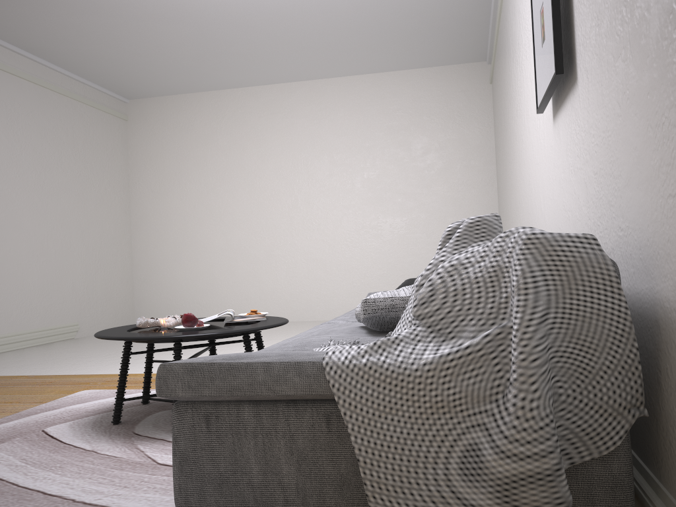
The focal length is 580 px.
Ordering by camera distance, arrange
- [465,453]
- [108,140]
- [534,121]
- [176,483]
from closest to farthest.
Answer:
[465,453], [176,483], [534,121], [108,140]

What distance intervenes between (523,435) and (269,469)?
610 millimetres

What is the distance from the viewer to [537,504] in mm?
1139

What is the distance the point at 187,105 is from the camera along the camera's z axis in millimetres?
8144

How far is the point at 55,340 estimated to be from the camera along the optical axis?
21.8 ft

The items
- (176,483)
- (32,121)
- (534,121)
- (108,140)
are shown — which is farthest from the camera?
(108,140)

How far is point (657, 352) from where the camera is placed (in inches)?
51.3

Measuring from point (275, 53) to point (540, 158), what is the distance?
455 cm

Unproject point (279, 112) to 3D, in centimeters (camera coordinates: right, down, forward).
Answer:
(-111, -191, 790)

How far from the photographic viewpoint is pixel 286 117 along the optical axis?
7.88 meters

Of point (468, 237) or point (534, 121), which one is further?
point (534, 121)

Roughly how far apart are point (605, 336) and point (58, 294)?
681 cm

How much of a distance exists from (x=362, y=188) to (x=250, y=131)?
1755 millimetres

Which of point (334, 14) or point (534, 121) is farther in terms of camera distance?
point (334, 14)

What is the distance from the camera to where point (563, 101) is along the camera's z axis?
2.32 metres

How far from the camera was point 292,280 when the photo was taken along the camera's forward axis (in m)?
7.85

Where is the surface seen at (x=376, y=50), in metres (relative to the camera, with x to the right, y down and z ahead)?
(0.18, -2.39, 6.85)

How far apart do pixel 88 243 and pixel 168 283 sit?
1.23m

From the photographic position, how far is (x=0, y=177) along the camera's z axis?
600cm

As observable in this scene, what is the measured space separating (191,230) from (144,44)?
263 cm

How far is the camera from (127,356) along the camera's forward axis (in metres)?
2.79

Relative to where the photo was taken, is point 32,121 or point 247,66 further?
point 247,66

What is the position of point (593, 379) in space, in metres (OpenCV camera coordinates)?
(0.50, 0.27, 1.25)
